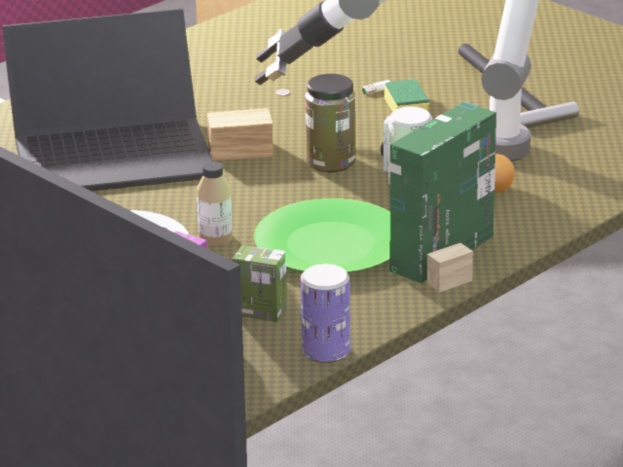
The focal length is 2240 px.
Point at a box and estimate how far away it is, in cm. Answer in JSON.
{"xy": [262, 282], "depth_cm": 312.2}
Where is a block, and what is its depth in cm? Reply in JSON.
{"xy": [450, 267], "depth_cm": 320.4}
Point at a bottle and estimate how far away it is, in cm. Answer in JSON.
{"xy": [214, 205], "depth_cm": 331.0}
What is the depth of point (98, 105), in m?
3.676
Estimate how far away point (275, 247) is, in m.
3.313
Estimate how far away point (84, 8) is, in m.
5.964
